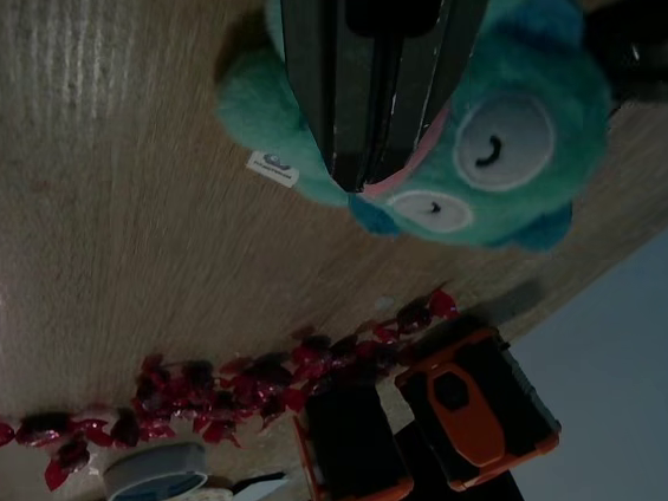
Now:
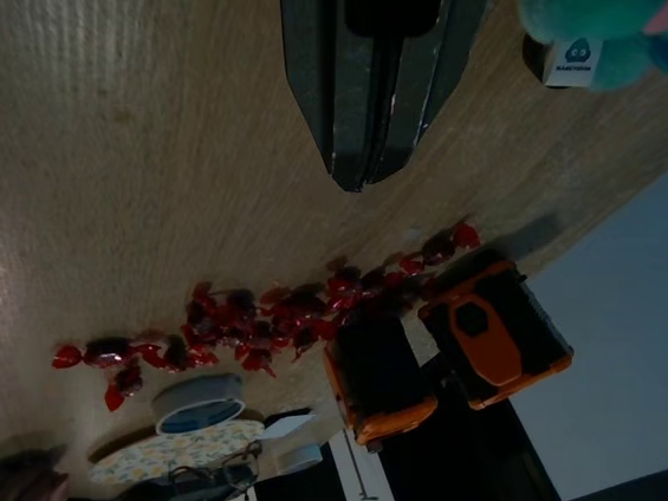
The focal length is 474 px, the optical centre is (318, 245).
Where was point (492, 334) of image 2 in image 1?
[473, 409]
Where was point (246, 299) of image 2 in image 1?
[203, 371]
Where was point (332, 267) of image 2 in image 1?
[298, 336]
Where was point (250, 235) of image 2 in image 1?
[203, 307]
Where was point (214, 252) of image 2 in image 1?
[163, 324]
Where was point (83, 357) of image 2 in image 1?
[15, 435]
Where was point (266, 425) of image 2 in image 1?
[235, 492]
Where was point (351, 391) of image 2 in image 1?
[320, 468]
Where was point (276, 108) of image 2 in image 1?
[222, 178]
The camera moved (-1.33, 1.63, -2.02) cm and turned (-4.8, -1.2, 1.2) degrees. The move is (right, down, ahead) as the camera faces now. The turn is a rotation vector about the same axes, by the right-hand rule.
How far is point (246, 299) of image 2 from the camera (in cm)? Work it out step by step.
In image 1: (203, 371)
Lens distortion: small
With the camera's turn undone = (203, 371) rotated by (4.8, 1.2, -1.2) degrees = (218, 331)
Disparity in y = 331 - 299 = 32 px
Pixels from centre = 331 - 245 = 86 px
Depth = (focal length * move down - pixels from centre * move ahead) / disparity = (474 * 1.63 - 86 * (-2.02)) / 32 = (772.62 - (-173.72)) / 32 = 946.34 / 32 = 29.6 cm
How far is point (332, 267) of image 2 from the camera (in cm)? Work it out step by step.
In image 1: (298, 336)
Lens distortion: small
With the camera's turn undone = (298, 336) rotated by (4.8, 1.2, -1.2) degrees = (310, 296)
Disparity in y = 296 - 267 = 29 px
Pixels from centre = 296 - 245 = 51 px
Depth = (focal length * move down - pixels from centre * move ahead) / disparity = (474 * 1.63 - 51 * (-2.02)) / 29 = (772.62 - (-103.02)) / 29 = 875.64 / 29 = 30.2 cm
